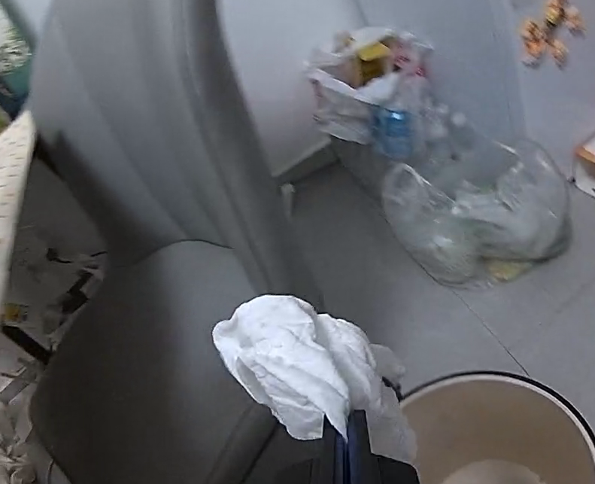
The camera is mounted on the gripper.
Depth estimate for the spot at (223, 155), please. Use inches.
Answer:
It's roughly 14.4 in from the lens.
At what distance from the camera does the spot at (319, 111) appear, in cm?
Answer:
Close to 109.8 cm.
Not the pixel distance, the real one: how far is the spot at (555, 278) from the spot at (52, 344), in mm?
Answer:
Estimated: 1303 mm.
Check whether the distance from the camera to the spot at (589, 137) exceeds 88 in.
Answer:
no
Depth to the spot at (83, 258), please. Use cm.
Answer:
Close to 120.8 cm.
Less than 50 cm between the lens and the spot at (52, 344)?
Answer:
no
